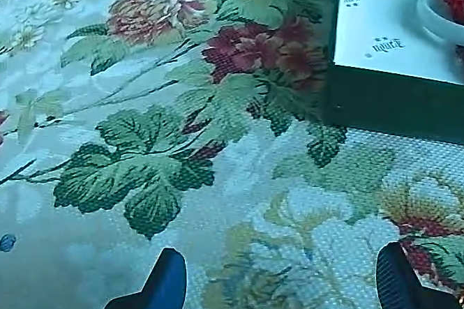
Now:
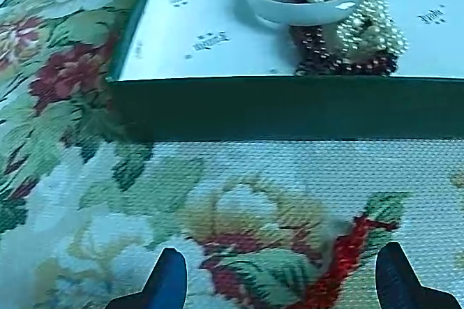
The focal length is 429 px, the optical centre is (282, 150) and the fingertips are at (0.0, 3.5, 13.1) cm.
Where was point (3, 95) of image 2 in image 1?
[172, 56]
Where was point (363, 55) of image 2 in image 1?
out of view
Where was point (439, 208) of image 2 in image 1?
out of view
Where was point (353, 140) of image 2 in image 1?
out of view
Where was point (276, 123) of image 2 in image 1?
[456, 128]
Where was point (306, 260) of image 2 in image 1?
out of view
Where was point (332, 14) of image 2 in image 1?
out of view
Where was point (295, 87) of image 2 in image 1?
out of view
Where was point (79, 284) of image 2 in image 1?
[278, 250]
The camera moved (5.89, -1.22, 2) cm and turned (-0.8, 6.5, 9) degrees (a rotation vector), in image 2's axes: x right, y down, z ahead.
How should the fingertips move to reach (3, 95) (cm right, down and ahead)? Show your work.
In image 1: (172, 56)
Lens distortion: too large to triangulate
Depth: about 19.5 cm
Right of the camera: about -15.1 cm
Down from the camera: about -3.0 cm
Offset = (right, down, depth) - fingertips = (-15.1, -3.0, 19.5) - (0.0, 3.5, 13.1) = (-15.1, -6.5, 6.4) cm
Between the fingers? no
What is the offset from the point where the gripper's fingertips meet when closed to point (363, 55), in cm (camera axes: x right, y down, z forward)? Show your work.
In image 1: out of view, so can't triangulate
Depth: about 19.5 cm
Right of the camera = (x - centre x) * depth / focal length = (363 - 282) * 19.5 / 429 = 3.7 cm
Down from the camera = (y - centre y) * depth / focal length = (55 - 150) * 19.5 / 429 = -4.3 cm
Offset = (right, down, depth) - fingertips = (3.7, -4.3, 19.5) - (0.0, 3.5, 13.1) = (3.7, -7.8, 6.4) cm
Between the fingers? no
